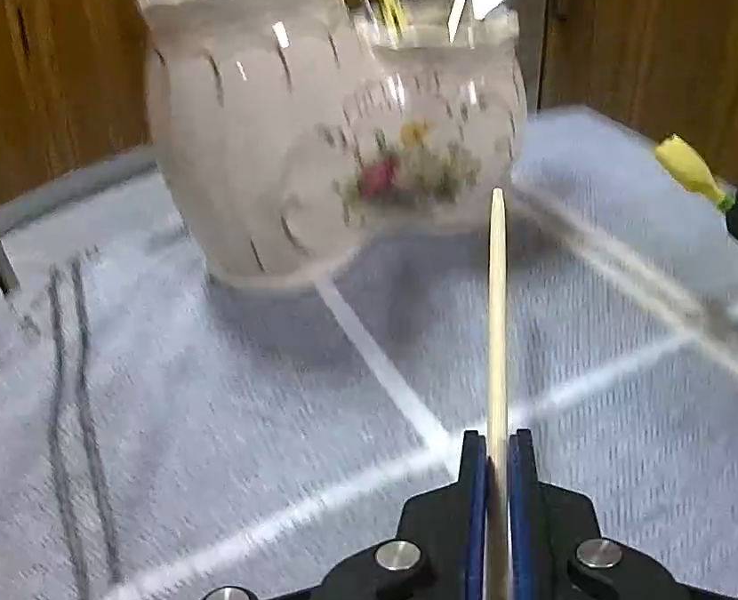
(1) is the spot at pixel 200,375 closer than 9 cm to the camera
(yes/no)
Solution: no
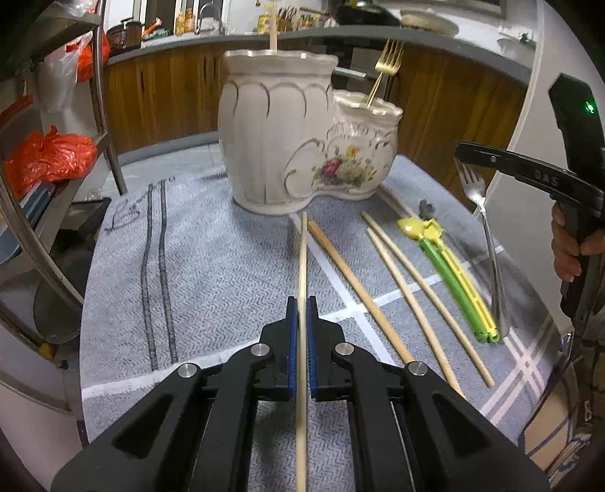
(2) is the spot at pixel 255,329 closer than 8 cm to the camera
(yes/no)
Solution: no
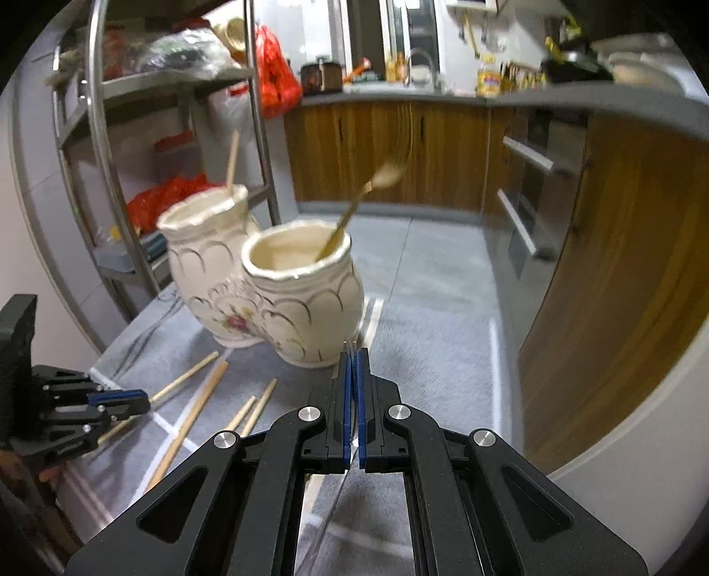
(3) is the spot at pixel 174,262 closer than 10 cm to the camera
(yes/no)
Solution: no
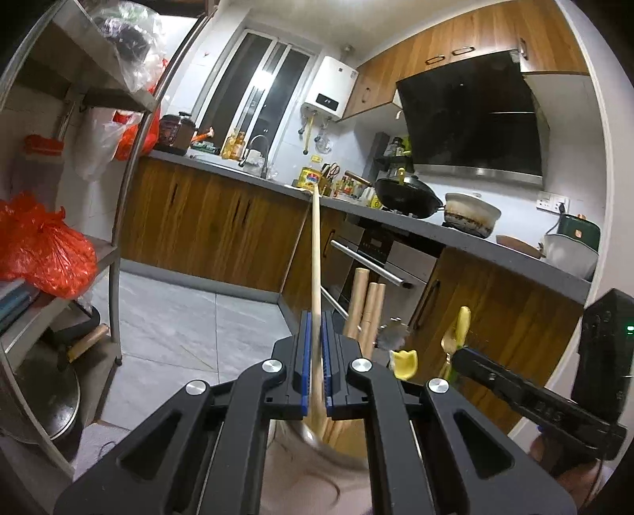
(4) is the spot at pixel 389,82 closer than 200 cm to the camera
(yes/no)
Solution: yes
